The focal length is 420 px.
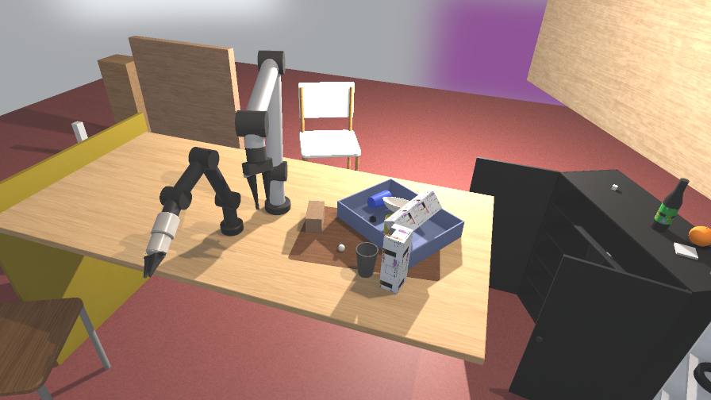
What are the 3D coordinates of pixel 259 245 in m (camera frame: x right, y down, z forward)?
(-0.352, 0.168, 1.554)

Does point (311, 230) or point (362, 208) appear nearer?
point (311, 230)

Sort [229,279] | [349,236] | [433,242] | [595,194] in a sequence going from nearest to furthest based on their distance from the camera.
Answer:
[229,279], [433,242], [349,236], [595,194]

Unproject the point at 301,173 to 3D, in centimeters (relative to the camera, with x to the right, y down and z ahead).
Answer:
(-25.4, -12.6, 200.6)

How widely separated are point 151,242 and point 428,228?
3.261 feet

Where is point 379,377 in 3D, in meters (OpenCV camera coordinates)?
(0.119, 0.873, 2.080)

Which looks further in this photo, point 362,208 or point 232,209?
point 362,208

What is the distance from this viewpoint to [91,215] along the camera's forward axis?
166.6cm

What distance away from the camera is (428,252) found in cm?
152.5

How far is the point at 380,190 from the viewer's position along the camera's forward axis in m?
1.831

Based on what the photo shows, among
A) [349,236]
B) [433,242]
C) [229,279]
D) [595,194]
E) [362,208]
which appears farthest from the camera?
[595,194]

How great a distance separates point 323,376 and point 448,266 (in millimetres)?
981

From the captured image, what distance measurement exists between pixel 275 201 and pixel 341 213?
270 mm

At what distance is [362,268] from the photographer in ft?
4.623

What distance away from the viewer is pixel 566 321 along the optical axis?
1700 mm

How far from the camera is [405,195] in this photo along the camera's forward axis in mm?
1806

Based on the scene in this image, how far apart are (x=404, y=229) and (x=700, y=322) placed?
3.909ft

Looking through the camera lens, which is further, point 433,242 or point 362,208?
point 362,208

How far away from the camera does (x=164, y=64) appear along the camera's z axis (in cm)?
248.5

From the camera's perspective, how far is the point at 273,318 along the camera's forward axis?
2358mm

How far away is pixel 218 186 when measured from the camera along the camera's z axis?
143.9cm

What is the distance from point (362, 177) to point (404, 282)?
0.706 metres

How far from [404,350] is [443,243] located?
907 mm
